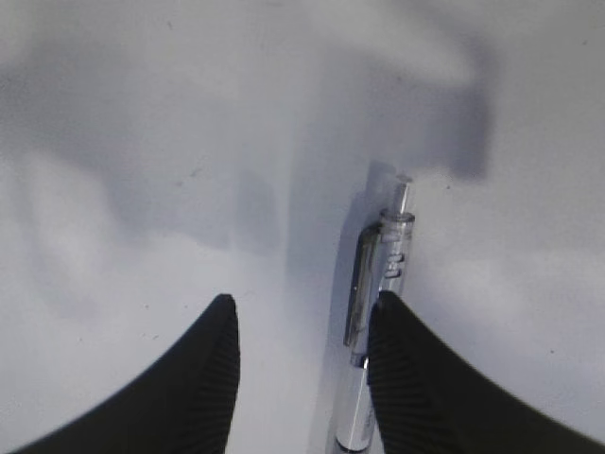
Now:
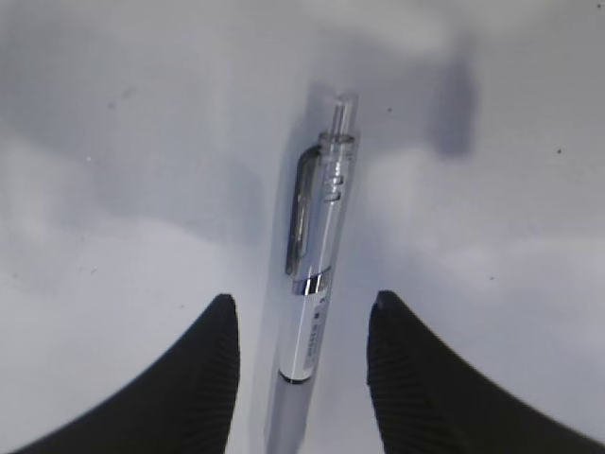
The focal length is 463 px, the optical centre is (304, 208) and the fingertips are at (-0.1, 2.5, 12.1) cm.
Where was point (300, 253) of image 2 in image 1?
[358, 325]
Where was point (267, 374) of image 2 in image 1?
[324, 439]
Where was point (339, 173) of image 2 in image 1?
[400, 251]
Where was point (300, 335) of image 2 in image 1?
[358, 407]
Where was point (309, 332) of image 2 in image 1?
[367, 404]
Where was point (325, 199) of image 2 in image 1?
[386, 275]
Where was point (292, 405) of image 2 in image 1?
out of view
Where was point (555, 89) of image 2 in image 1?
out of view
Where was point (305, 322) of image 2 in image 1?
[364, 394]
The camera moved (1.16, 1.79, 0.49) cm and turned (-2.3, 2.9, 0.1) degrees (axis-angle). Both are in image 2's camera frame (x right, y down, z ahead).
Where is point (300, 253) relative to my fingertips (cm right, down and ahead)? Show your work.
Same point in image 1: (358, 325)
Lens distortion: small
With the camera's turn undone = (358, 325) rotated by (2.3, -2.9, -0.1) degrees = (334, 305)
Disparity in y = 305 − 253 = 52 px
Pixels from centre = 305 − 208 = 97 px
Depth = (focal length × move down − pixels from centre × move ahead) / disparity = (463 × 1.79 − 97 × 0.49) / 52 = (828.77 − 47.53) / 52 = 781.24 / 52 = 15.0 cm
Right of the camera = (x − centre x) × depth / focal length = (300 − 304) × 15.0 / 463 = -0.1 cm
Down from the camera = (y − centre y) × depth / focal length = (253 − 208) × 15.0 / 463 = 1.5 cm
Offset = (right, down, depth) − fingertips = (-0.1, 1.5, 15.0) − (-0.1, 2.5, 12.1) = (0.0, -1.0, 2.9) cm
Between the fingers? no
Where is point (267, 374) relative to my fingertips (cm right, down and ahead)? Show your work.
Same point in image 1: (324, 439)
Lens distortion: small
With the camera's turn undone = (324, 439) rotated by (2.3, -2.9, -0.1) degrees = (301, 416)
Disparity in y = 416 − 374 = 42 px
Pixels from centre = 416 − 208 = 208 px
Depth = (focal length × move down − pixels from centre × move ahead) / disparity = (463 × 1.79 − 208 × 0.49) / 42 = (828.77 − 101.92) / 42 = 726.85 / 42 = 17.3 cm
Right of the camera = (x − centre x) × depth / focal length = (267 − 304) × 17.3 / 463 = -1.4 cm
Down from the camera = (y − centre y) × depth / focal length = (374 − 208) × 17.3 / 463 = 6.2 cm
Offset = (right, down, depth) − fingertips = (-1.4, 6.2, 17.3) − (-0.1, 2.5, 12.1) = (-1.3, 3.7, 5.2) cm
Between the fingers? no
